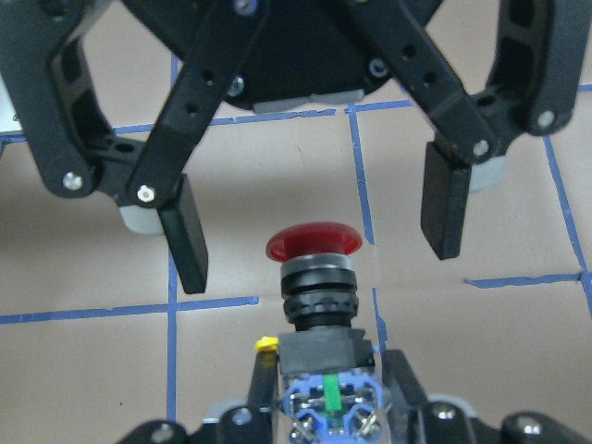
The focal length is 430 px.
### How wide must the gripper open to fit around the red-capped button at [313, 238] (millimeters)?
~11 millimeters

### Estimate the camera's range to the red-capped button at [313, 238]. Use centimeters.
~16 centimeters

